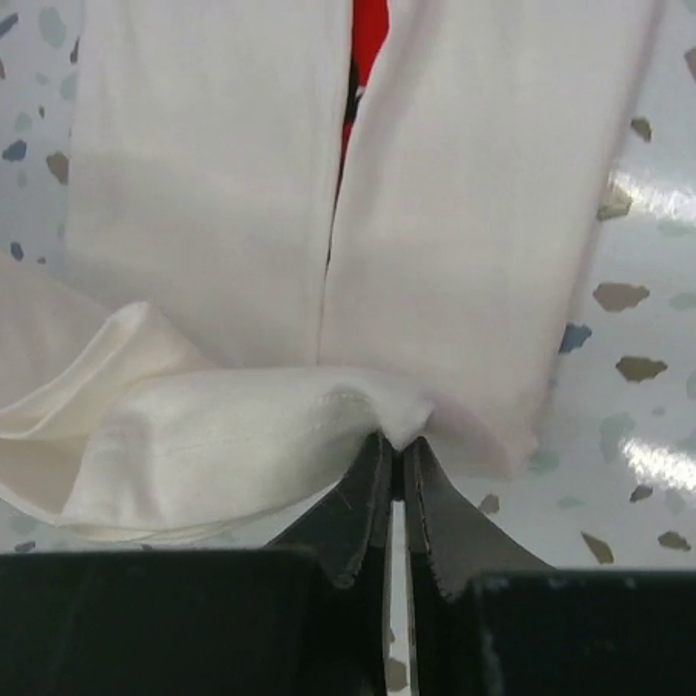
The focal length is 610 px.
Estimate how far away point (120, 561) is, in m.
0.034
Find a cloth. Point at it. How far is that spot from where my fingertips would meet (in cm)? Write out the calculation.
Where the fingertips would meet: pixel (398, 451), depth: about 14.9 cm
Cloth: pixel (489, 126), depth: about 24.4 cm
Ahead = object depth - fingertip depth = 24.4 - 14.9 = 9.5 cm
Right of the fingertips: about 3.6 cm
Down from the fingertips: about -12.0 cm
Straight-line distance = sqrt(ahead^2 + right^2 + down^2) = sqrt(9.5^2 + 3.6^2 + (-12.0)^2) = 15.7 cm
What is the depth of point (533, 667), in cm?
3.0
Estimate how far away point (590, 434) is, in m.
0.256
